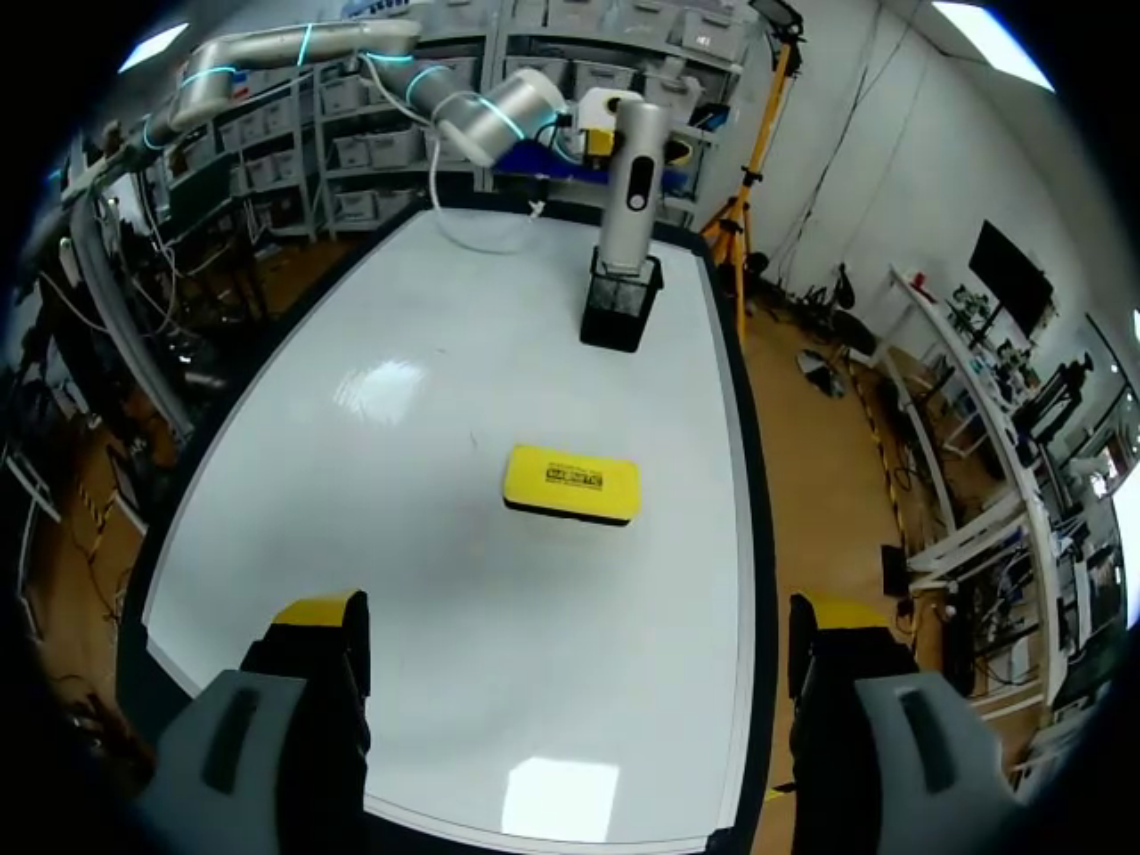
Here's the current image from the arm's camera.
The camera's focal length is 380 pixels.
is the yellow eraser at (553, 481) thinner than 71 mm across -> yes
Sanity check: how long is the yellow eraser at (553, 481) really? Answer in a sentence. -> The estimate for the length of the yellow eraser at (553, 481) is 108 mm.
